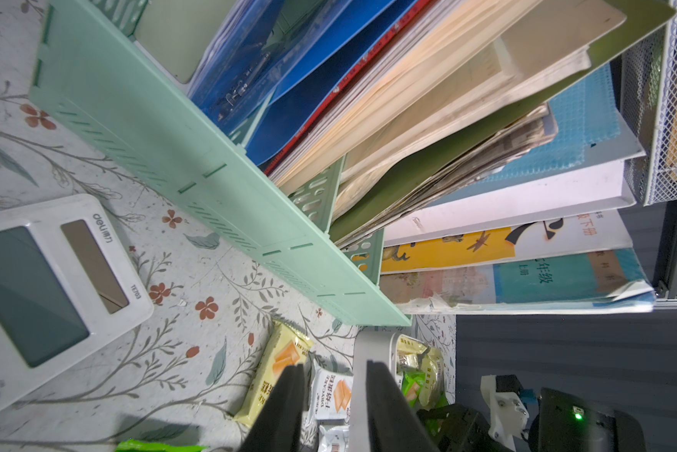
Q1. How far the fingers are from the calculator seen at column 43, row 286?
A1. 14.7 centimeters

